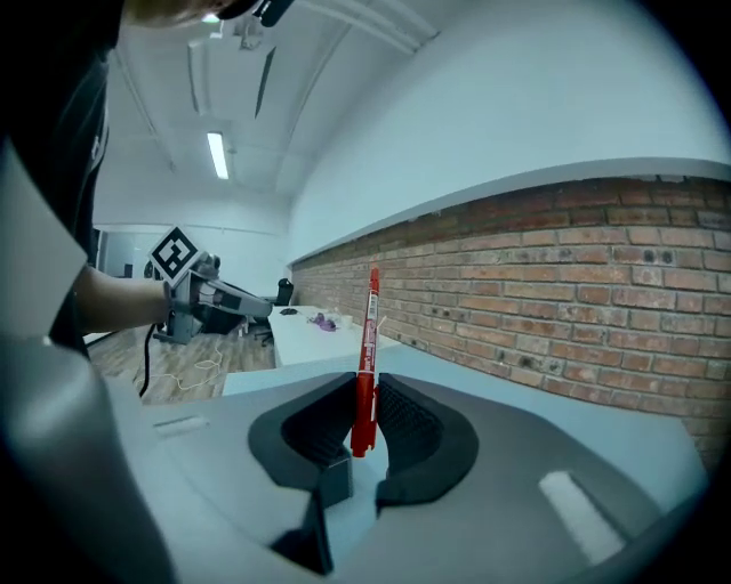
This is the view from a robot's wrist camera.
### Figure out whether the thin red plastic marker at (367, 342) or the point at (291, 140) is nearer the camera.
The thin red plastic marker at (367, 342).

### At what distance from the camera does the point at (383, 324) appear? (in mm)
Roughly 1015 millimeters.

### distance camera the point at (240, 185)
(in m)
Roughly 2.876 meters.

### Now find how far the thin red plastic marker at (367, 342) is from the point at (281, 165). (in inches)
Roughly 137.6 inches.

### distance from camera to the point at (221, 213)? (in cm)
Roughly 273.4 centimeters.

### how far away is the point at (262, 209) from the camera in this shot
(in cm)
Roughly 317.8 centimeters.

